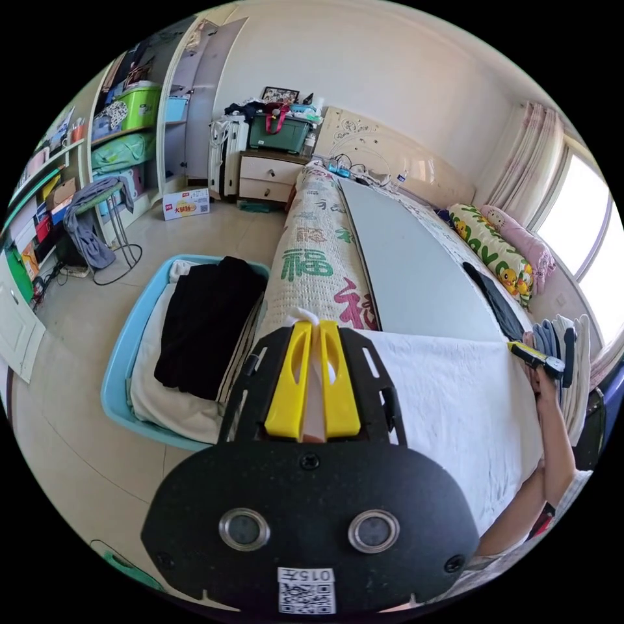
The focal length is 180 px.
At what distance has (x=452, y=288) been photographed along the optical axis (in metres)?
0.442

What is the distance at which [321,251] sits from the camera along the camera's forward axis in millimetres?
399

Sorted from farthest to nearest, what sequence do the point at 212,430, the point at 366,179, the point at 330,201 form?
1. the point at 366,179
2. the point at 330,201
3. the point at 212,430

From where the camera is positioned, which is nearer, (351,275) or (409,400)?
(409,400)

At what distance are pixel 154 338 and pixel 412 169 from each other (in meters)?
2.651

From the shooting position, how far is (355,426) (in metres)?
0.061

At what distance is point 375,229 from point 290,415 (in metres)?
0.615

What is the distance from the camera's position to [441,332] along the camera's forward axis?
300 millimetres

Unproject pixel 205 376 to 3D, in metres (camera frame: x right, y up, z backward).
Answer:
(-0.266, -0.144, -0.386)

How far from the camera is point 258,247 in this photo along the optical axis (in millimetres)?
1182

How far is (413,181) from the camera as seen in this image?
64.17 inches

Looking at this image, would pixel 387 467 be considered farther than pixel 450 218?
No

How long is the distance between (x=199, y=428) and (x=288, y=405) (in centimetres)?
41.3

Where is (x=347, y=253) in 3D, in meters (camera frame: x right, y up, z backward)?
(0.083, 0.157, -0.427)

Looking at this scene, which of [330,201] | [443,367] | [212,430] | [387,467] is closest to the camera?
[387,467]

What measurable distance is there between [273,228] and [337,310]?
1.363 meters

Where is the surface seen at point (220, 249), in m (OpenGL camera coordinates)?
(-0.629, 0.455, -1.089)

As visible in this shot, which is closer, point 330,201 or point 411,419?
point 411,419

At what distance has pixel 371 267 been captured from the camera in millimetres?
373

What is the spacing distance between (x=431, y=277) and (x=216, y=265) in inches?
26.93

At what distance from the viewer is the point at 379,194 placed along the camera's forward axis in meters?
1.100

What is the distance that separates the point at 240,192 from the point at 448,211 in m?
2.185

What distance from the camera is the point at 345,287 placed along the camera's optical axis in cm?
33.1
